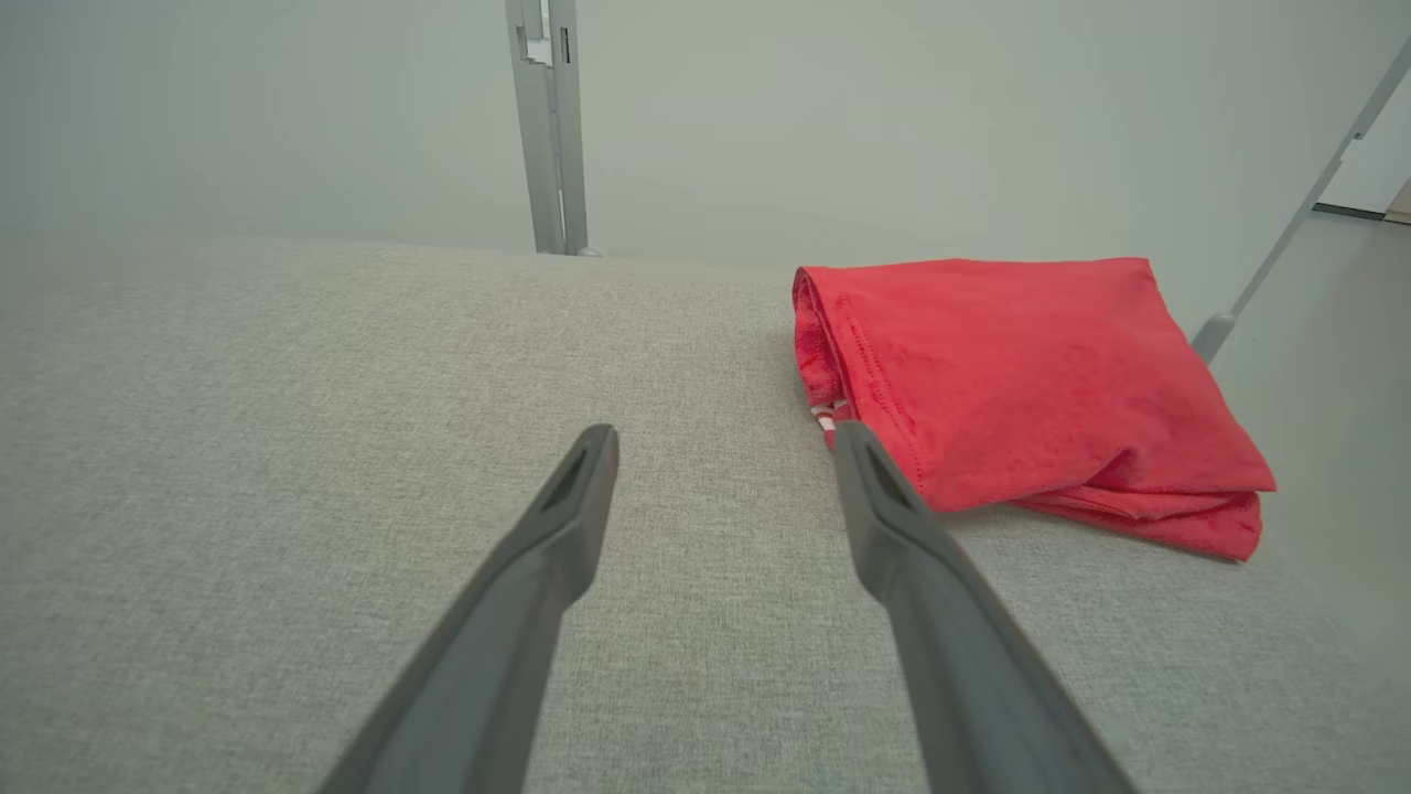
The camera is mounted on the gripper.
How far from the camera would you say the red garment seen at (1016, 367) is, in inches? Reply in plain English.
The red garment seen at (1016, 367) appears at a camera distance of 9.6 in.
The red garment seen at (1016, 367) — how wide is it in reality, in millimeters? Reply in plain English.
For the red garment seen at (1016, 367), the width is 203 mm.
